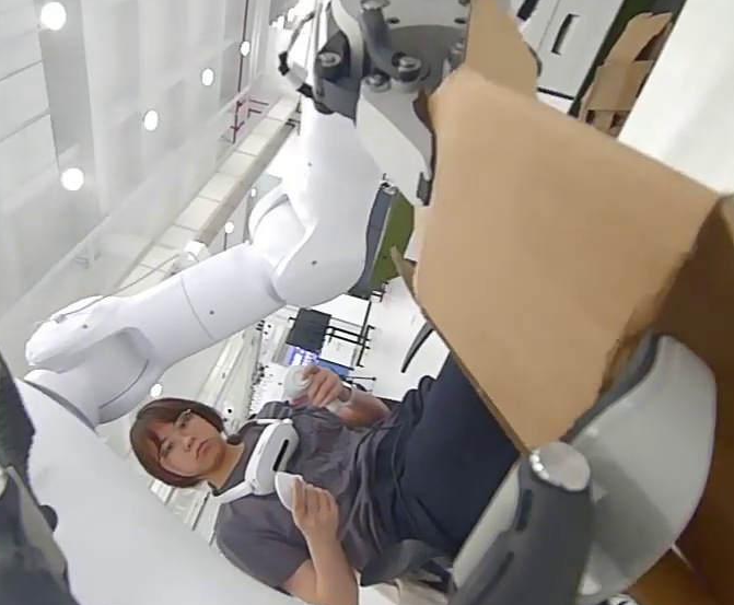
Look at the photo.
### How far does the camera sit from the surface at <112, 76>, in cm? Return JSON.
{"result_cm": 529.4}

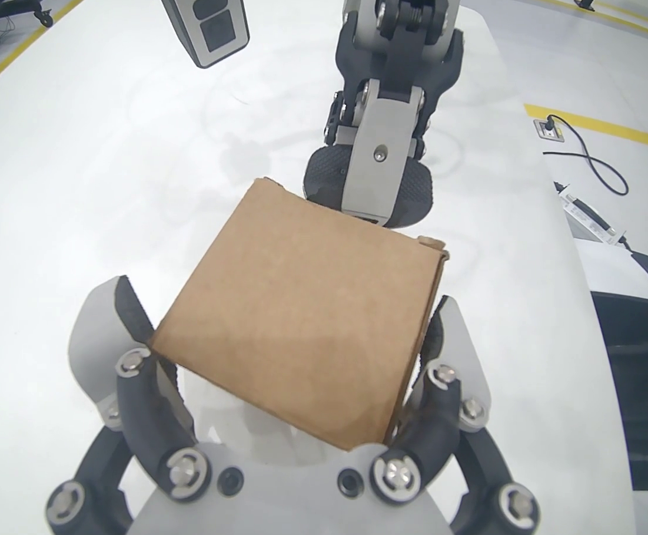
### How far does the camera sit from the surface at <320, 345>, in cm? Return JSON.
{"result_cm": 8.9}

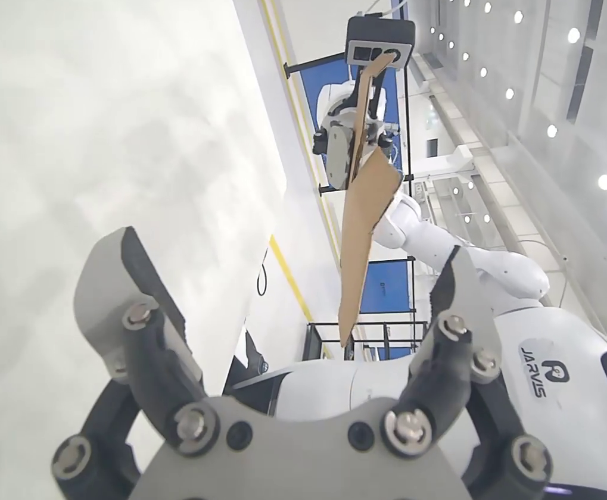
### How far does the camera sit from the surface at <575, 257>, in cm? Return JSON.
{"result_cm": 385.0}

